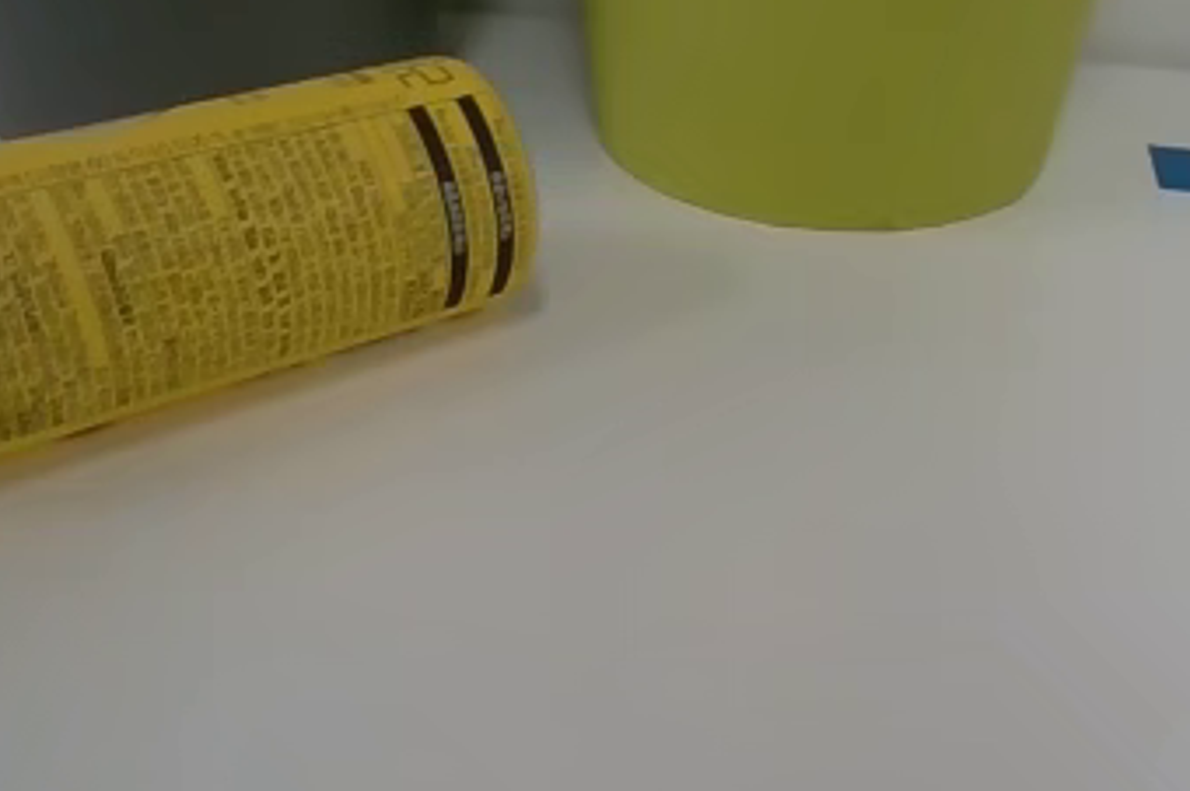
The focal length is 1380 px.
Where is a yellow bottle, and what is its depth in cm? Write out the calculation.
Pixel: (197, 271)
Edges: (161, 114), (217, 396)
Size in pixels = sqrt((217 - 161)^2 + (396 - 114)^2) = 288 px
True size: about 6.4 cm
Distance from the camera = focal length * true size / size in pixels = 1380 * 6.4 / 288 = 30.7 cm
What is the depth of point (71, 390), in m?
0.295
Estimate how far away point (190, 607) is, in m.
0.279
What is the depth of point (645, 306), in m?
0.384
